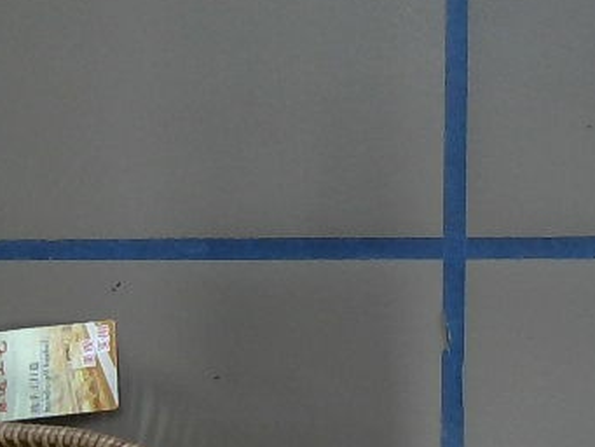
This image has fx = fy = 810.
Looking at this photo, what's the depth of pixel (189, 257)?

Approximately 388 mm.

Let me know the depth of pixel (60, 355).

Approximately 389 mm.

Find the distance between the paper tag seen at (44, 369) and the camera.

Approximately 388 mm.

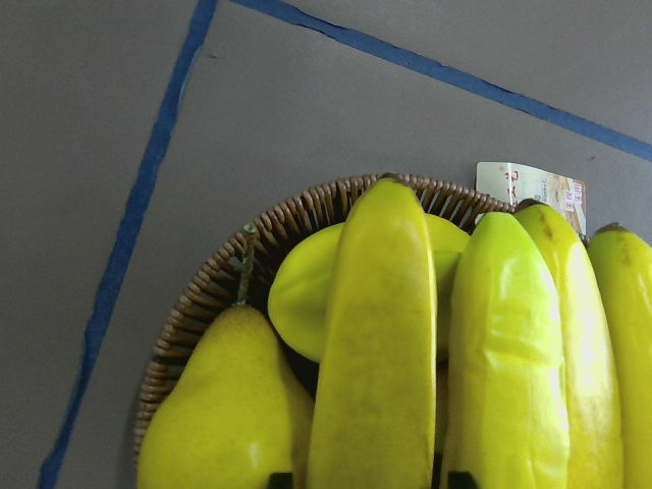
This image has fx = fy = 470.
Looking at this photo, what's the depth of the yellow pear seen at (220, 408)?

Approximately 166 mm.

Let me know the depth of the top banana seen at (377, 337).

Approximately 141 mm.

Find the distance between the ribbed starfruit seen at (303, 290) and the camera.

Approximately 188 mm.

